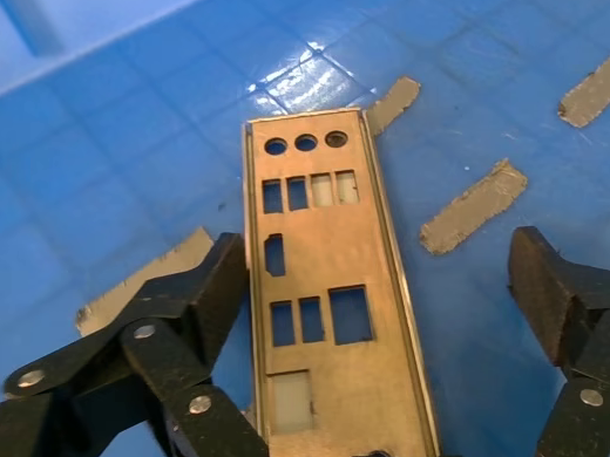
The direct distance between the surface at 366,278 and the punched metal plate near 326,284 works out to 0.013m.
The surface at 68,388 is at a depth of 0.101m.
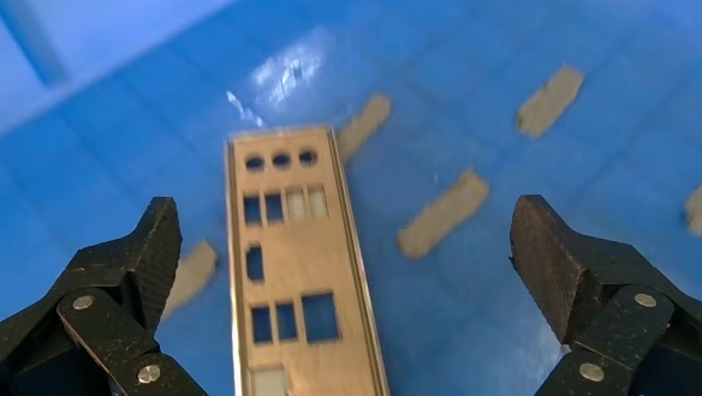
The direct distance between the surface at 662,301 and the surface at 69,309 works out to 0.120m.
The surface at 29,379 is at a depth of 0.094m.
